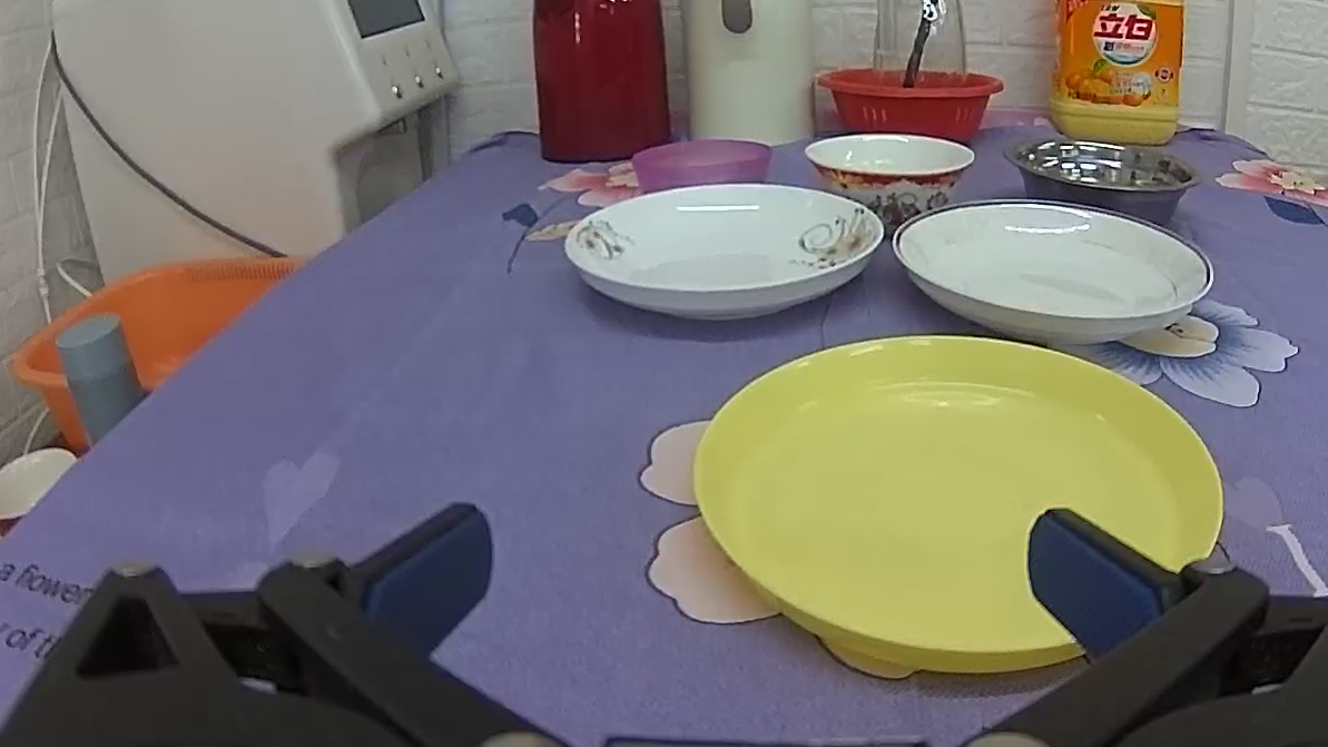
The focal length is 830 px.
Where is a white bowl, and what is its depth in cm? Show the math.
Location: (906, 177)
Opposite edges: (823, 180), (957, 180)
Apparent size = 957 - 823 = 134 px
Physical size: about 8.5 cm
Depth = focal length * physical size / apparent size = 830 * 8.5 / 134 = 52.6 cm
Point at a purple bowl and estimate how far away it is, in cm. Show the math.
Location: (665, 173)
Opposite edges: (635, 169), (769, 157)
Apparent size = sqrt((769 - 635)^2 + (169 - 157)^2) = 135 px
Physical size: about 9.2 cm
Depth = focal length * physical size / apparent size = 830 * 9.2 / 135 = 56.6 cm
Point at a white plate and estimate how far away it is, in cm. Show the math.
Location: (708, 253)
Opposite edges: (567, 252), (872, 252)
Apparent size = 872 - 567 = 305 px
Physical size: about 17.2 cm
Depth = focal length * physical size / apparent size = 830 * 17.2 / 305 = 46.8 cm
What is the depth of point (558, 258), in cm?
51.4
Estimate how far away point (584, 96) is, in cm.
76.9
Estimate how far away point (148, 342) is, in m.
0.728
